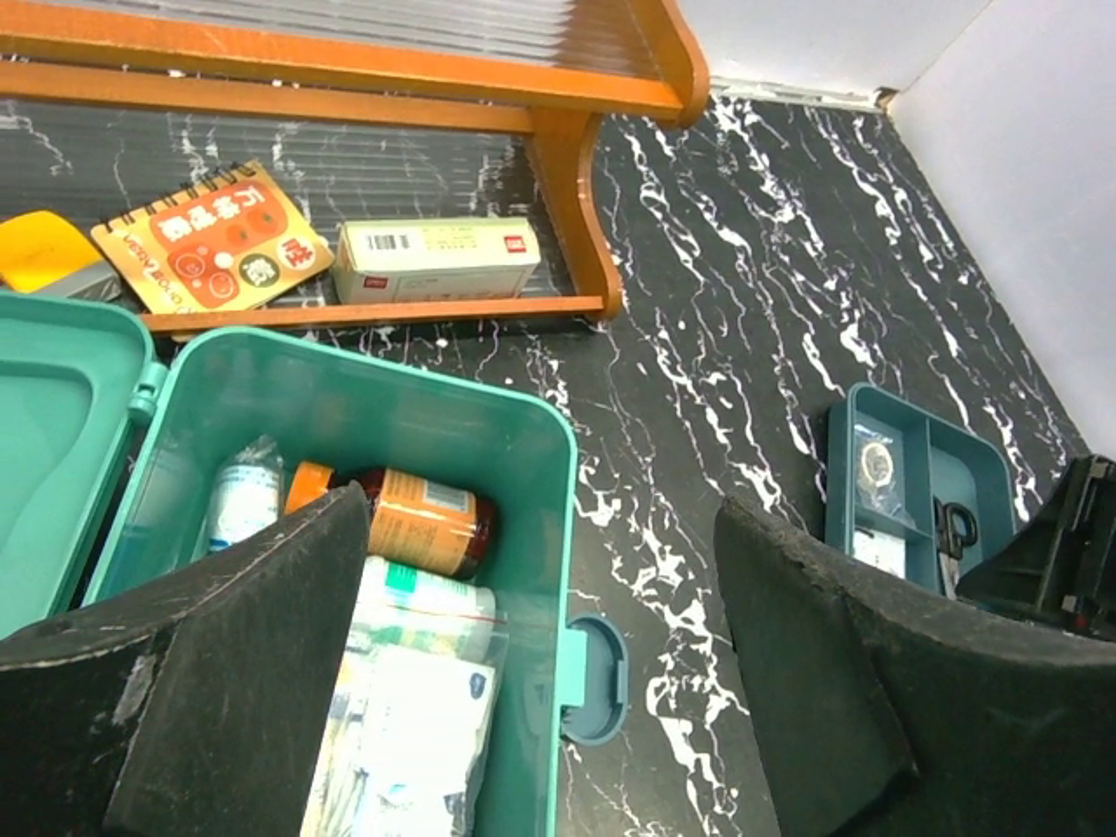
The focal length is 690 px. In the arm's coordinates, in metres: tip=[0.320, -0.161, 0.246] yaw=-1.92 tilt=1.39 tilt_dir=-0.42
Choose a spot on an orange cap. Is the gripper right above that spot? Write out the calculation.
Orange cap: pixel (311, 478)
Spot straight below the gripper: (398, 643)
Offset right in the picture ~ -0.045 m
Offset up in the picture ~ 0.079 m
Picture right, in the arm's axes = (cos(yaw), sin(yaw)) = (cos(-1.92), sin(-1.92)) = (-0.342, -0.940)
Picture up, in the arm's axes = (-sin(yaw), cos(yaw)) = (0.940, -0.342)
Move = offset right * picture right + offset up * picture up = -0.045 * (-0.342, -0.940) + 0.079 * (0.940, -0.342) = (0.090, 0.015) m
Target = tip + move = (0.320, -0.161) + (0.090, 0.015) = (0.410, -0.146) m
Length of the move = sqrt(0.090**2 + 0.015**2) = 0.091 m
Lined up (within 0.02 m)? 0.091 >= 0.02, so no
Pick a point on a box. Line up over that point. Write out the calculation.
Box: pixel (424, 260)
Spot straight below the gripper: (398, 643)
Offset right in the picture ~ -0.008 m (as if seen from straight overhead; perspective puts the point's pixel right of the landing spot)
Offset up in the picture ~ 0.210 m
Picture right, in the arm's axes = (cos(yaw), sin(yaw)) = (cos(-1.92), sin(-1.92)) = (-0.342, -0.940)
Picture up, in the arm's axes = (-sin(yaw), cos(yaw)) = (0.940, -0.342)
Move = offset right * picture right + offset up * picture up = -0.008 * (-0.342, -0.940) + 0.210 * (0.940, -0.342) = (0.200, -0.064) m
Target = tip + move = (0.320, -0.161) + (0.200, -0.064) = (0.520, -0.225) m
Length of the move = sqrt(0.200**2 + (-0.064)**2) = 0.210 m
Lined up before the move (within 0.02 m)? 0.210 >= 0.02, so no
